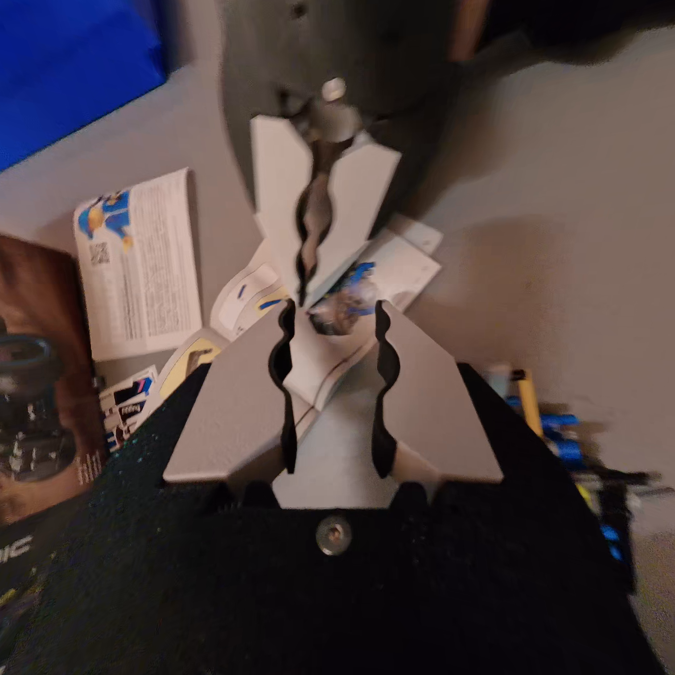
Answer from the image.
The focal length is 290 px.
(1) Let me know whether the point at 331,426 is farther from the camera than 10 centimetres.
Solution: yes
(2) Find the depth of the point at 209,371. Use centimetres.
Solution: 9.1 centimetres
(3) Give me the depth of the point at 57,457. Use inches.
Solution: 7.7 inches
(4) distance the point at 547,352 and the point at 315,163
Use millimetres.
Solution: 155 millimetres
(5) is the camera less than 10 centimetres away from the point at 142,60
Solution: no
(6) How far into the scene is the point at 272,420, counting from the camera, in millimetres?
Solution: 75 millimetres
